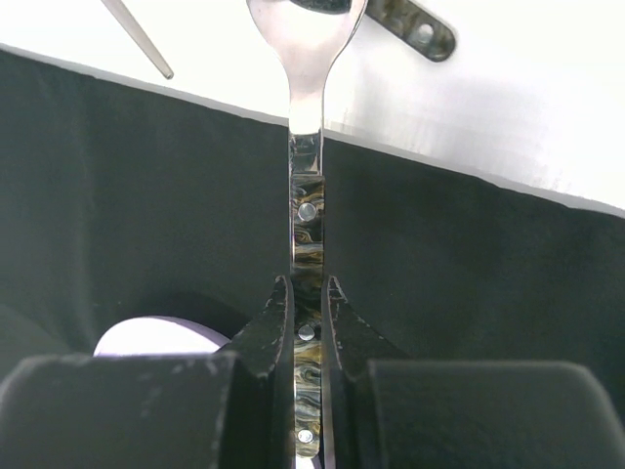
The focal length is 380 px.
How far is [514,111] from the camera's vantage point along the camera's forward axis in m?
0.141

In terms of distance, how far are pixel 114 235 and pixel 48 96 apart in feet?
0.347

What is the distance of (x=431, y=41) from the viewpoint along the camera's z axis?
14.5cm

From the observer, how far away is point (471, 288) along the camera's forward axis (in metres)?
0.165

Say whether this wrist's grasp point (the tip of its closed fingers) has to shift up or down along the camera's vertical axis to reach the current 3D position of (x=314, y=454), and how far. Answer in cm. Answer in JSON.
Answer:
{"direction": "down", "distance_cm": 6.9}

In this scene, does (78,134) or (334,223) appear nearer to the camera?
(334,223)

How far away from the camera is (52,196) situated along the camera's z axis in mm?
293

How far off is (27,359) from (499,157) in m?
0.473

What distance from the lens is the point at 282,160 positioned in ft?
0.625

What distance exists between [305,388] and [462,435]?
12.0 cm

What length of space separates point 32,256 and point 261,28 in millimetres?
321

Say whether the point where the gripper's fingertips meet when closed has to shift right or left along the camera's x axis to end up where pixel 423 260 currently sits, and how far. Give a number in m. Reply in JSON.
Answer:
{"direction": "right", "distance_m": 0.051}

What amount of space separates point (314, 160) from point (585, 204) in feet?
0.329

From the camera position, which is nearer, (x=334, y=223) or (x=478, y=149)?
(x=478, y=149)

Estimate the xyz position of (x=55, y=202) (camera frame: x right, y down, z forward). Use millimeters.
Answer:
(-201, -29, 294)

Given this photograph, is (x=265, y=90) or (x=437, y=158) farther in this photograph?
(x=265, y=90)

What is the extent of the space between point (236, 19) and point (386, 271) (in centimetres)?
14.2

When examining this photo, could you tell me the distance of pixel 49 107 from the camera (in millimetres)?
265

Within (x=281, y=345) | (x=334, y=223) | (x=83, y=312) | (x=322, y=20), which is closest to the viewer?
(x=281, y=345)

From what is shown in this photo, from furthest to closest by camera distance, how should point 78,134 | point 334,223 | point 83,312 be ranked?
point 83,312, point 78,134, point 334,223

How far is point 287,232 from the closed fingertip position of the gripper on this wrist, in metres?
0.057

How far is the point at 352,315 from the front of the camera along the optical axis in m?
0.101

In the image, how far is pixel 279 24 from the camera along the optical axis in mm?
124

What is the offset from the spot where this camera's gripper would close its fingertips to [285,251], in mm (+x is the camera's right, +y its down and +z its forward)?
(-14, -11, 55)

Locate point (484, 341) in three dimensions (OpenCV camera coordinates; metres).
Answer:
(0.076, 0.045, 0.168)

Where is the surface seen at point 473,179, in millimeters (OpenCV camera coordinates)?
(64, -24, 152)

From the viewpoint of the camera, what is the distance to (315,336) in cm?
13.7
